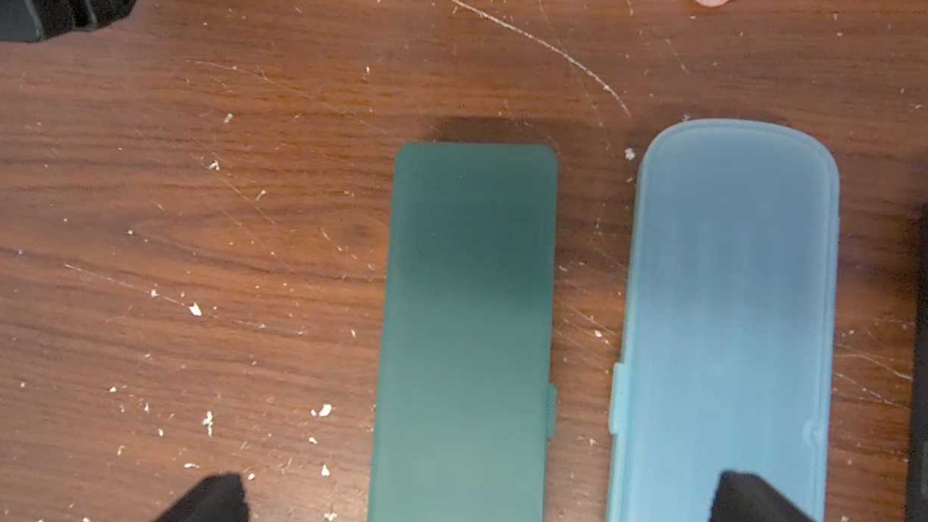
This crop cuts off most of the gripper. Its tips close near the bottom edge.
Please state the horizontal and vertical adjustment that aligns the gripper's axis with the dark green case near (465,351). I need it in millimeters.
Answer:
3 to the right; 54 down
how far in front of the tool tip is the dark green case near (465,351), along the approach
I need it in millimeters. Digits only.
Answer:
104
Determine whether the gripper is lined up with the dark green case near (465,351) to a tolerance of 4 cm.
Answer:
no
